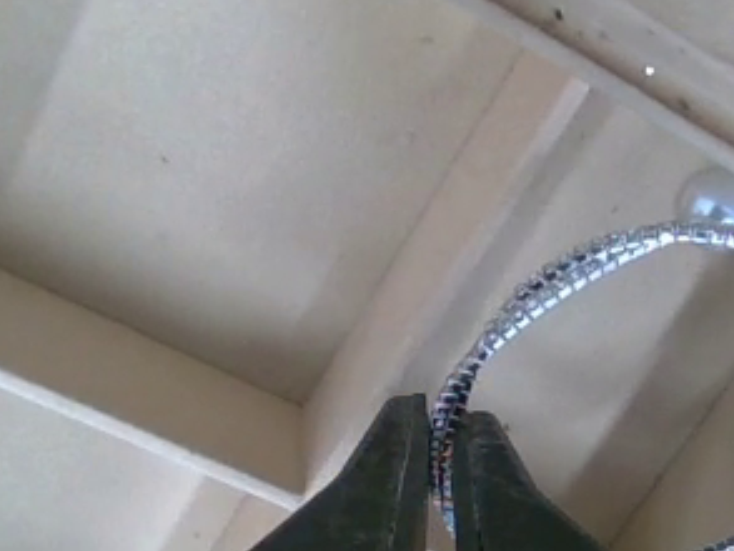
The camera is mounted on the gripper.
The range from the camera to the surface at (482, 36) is 16.0 centimeters.
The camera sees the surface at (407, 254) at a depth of 16.8 centimeters.
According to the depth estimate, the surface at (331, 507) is 10.0 centimeters from the camera.
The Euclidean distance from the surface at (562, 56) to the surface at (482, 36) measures 5.5 centimeters.
